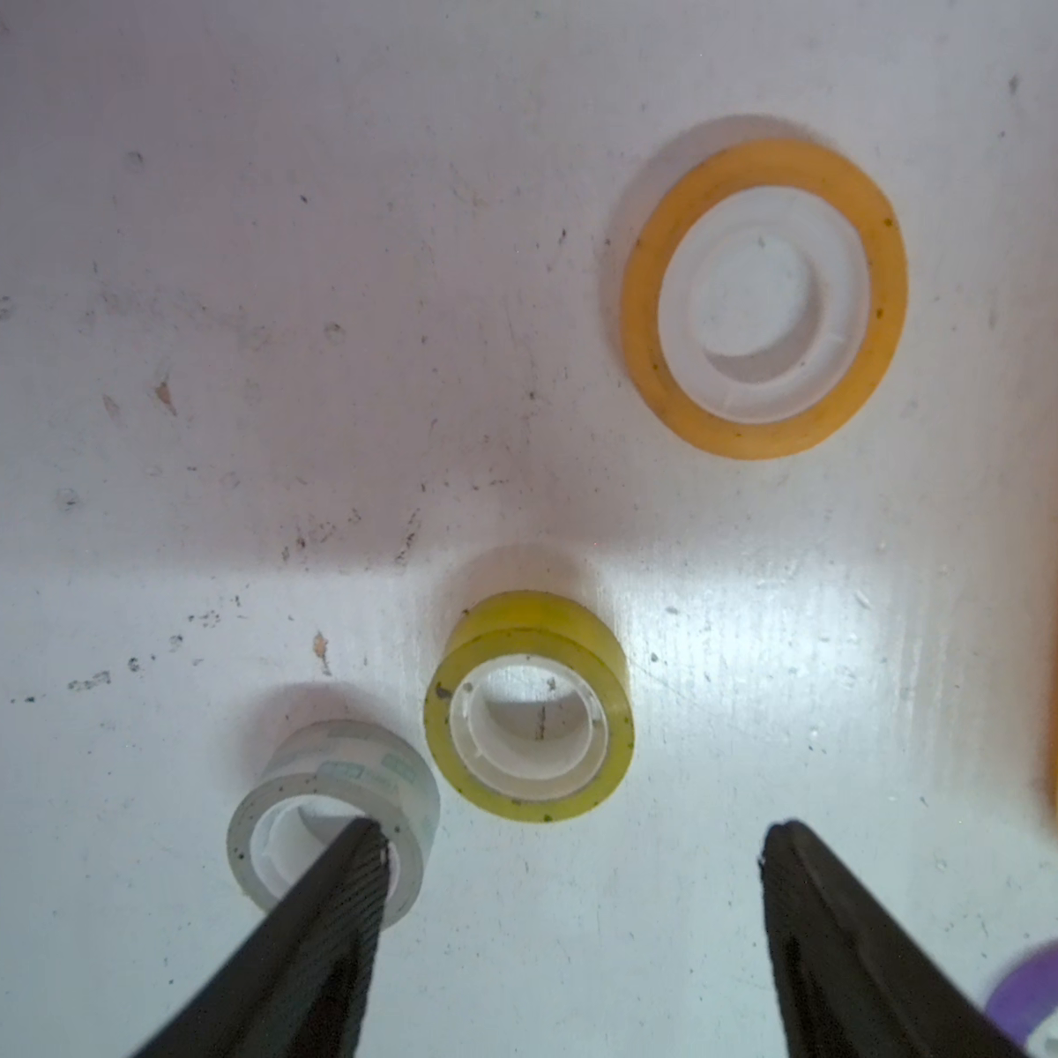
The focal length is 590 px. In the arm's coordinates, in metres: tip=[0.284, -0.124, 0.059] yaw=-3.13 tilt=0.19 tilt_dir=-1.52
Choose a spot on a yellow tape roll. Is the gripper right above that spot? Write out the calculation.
Yellow tape roll: pixel (525, 711)
Going straight down, the gripper lands at: (570, 679)
Error right in the picture ≈ -0.011 m
Error up in the picture ≈ -0.008 m
Picture right, in the arm's axes = (cos(yaw), sin(yaw)) = (cos(-3.13), sin(-3.13)) = (-1.000, -0.012)
Picture up, in the arm's axes = (-sin(yaw), cos(yaw)) = (0.012, -1.000)
Move = error right × picture right + error up × picture up = -0.011 × (-1.000, -0.012) + (-0.008) × (0.012, -1.000) = (0.011, 0.008) m
New position = tip + move = (0.284, -0.124) + (0.011, 0.008) = (0.295, -0.116) m
Distance to move = √(0.011² + 0.008²) = 0.014 m
Lined up (within 0.02 m)? 0.014 < 0.02, so yes
